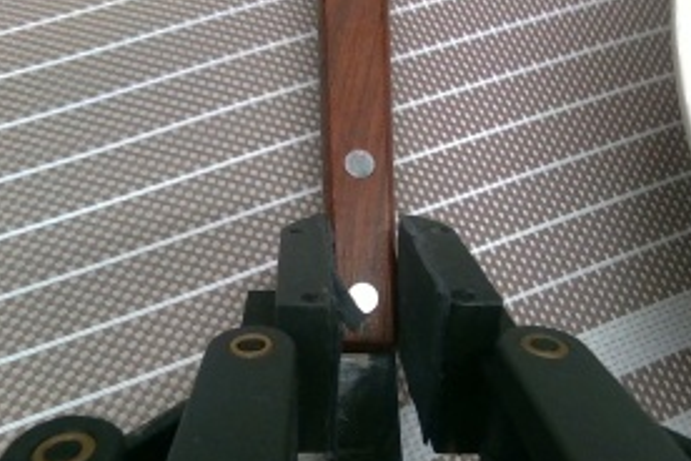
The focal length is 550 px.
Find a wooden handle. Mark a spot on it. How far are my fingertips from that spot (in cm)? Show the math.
Where the fingertips would meet: at (356, 265), depth ≈ 11.2 cm
Wooden handle: at (361, 199), depth ≈ 10.1 cm
Forward = object depth − fingertip depth = 10.1 − 11.2 = -1.1 cm
Right of the fingertips ≈ 0.0 cm
Down from the fingertips ≈ -1.2 cm
Straight-line distance = √(forward² + right² + down²) = √((-1.1)² + 0.0² + (-1.2)²) = 1.6 cm
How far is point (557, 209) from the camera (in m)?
0.125
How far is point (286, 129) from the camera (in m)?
0.127
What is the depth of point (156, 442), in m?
0.068
